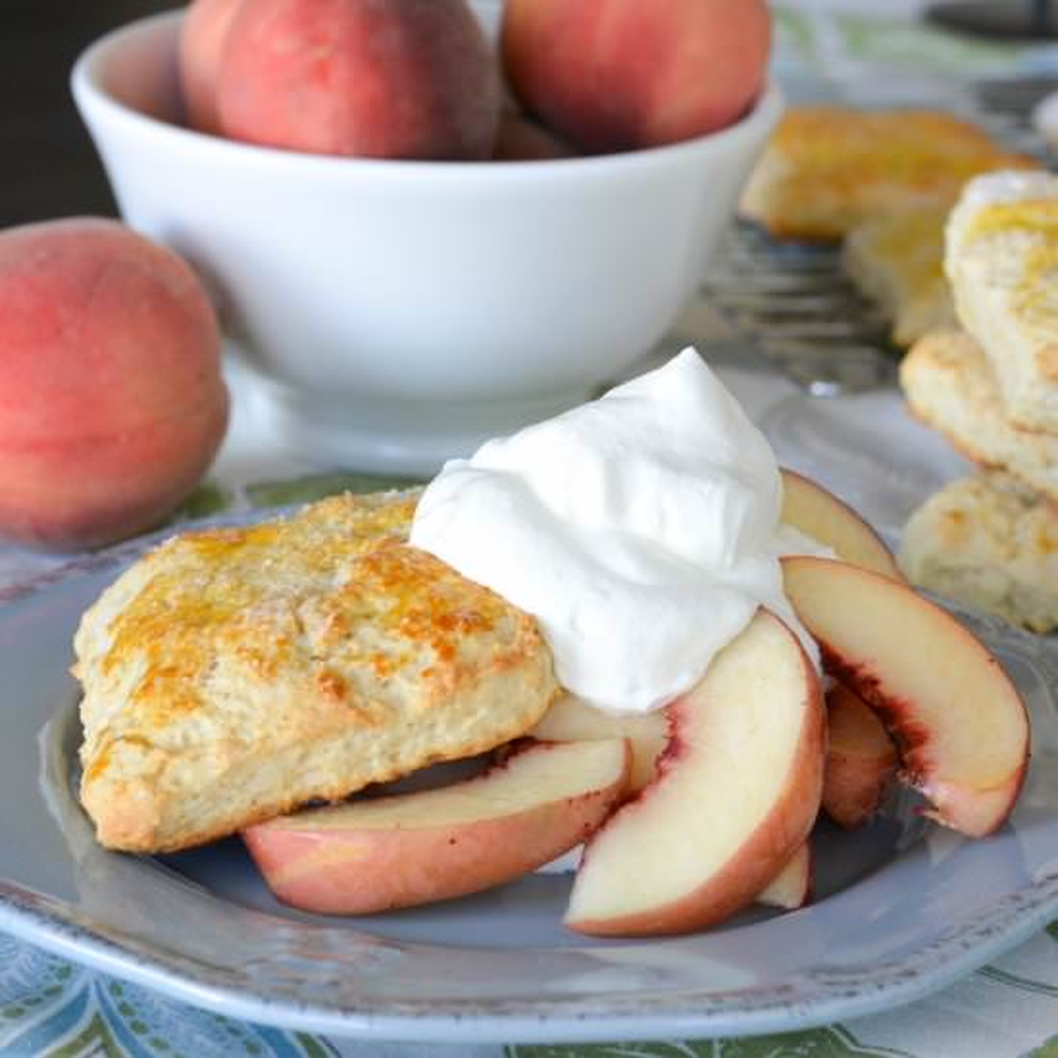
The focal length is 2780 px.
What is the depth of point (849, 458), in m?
0.658
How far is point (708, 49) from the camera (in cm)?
63.7
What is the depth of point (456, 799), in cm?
45.0
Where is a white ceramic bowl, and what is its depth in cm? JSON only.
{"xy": [414, 258], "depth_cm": 61.4}
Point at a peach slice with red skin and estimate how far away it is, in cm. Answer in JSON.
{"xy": [443, 831], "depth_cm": 44.1}
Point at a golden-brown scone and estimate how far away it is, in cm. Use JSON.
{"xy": [291, 674], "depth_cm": 45.0}
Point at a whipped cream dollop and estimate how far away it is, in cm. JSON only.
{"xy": [624, 533], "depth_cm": 47.2}
